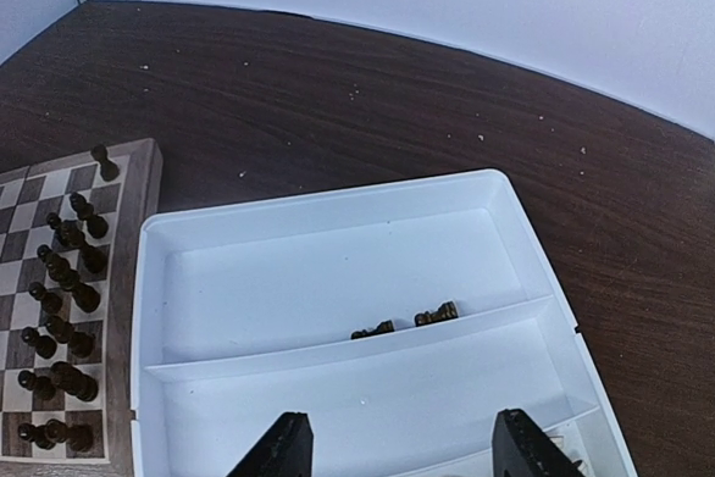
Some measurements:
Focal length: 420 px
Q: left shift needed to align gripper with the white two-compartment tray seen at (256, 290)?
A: Yes.
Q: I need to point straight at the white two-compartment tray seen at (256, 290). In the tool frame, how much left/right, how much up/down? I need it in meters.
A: 0.098 meters left and 0.072 meters down.
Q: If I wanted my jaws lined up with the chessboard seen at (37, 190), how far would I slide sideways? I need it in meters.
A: 0.325 meters left.
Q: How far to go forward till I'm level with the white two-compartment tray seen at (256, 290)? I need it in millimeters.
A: 164 millimeters.
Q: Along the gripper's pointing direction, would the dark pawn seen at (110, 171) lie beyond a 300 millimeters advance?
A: No.
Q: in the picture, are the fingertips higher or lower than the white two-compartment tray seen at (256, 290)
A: Lower.
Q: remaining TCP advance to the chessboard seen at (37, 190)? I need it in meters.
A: 0.195 meters.
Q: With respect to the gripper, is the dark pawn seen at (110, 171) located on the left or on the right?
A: Left.
